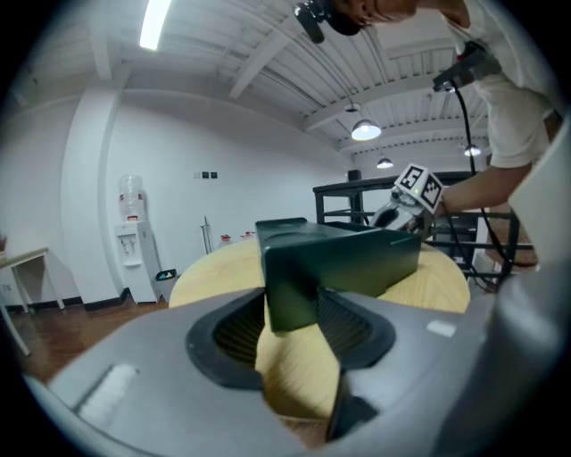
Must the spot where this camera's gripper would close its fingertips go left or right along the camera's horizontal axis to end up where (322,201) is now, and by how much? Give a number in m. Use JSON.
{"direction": "right", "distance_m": 0.286}

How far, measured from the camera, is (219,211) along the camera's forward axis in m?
1.661

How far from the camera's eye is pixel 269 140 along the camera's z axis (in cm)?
210.1

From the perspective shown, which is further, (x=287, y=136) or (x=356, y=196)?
(x=287, y=136)

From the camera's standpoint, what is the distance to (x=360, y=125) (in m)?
1.565

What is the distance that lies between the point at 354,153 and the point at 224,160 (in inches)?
199.54

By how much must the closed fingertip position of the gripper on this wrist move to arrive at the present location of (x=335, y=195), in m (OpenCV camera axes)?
(0.381, -0.295, 0.898)

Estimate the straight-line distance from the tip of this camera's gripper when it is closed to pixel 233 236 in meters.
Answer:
1.865

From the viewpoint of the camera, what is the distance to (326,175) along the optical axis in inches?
132.64

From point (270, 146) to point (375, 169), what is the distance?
4271mm

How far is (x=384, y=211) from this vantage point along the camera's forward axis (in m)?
0.284

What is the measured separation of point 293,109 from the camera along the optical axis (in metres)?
2.241

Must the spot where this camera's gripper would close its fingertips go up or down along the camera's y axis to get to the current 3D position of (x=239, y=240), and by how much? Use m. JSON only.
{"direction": "down", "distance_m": 0.149}

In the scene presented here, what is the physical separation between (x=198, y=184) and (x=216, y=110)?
1.143 m

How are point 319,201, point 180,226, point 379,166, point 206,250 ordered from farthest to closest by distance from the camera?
point 379,166
point 206,250
point 180,226
point 319,201

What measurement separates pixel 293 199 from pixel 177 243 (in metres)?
2.003

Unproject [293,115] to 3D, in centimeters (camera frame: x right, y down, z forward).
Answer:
(14.2, -235.5, 237.4)

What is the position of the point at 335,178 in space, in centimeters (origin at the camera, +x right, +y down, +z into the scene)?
(146.1, -140.7, 371.4)

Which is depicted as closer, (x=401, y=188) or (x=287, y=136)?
(x=401, y=188)

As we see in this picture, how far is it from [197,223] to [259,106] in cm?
214.0

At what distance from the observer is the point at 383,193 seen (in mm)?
4220

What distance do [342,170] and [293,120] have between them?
2.370 meters

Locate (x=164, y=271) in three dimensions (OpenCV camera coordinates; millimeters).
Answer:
(-1252, 467, 1065)

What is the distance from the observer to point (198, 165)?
142.5 cm

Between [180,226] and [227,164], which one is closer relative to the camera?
[180,226]

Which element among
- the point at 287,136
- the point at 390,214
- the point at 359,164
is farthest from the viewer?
the point at 359,164

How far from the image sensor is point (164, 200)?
1.197 meters
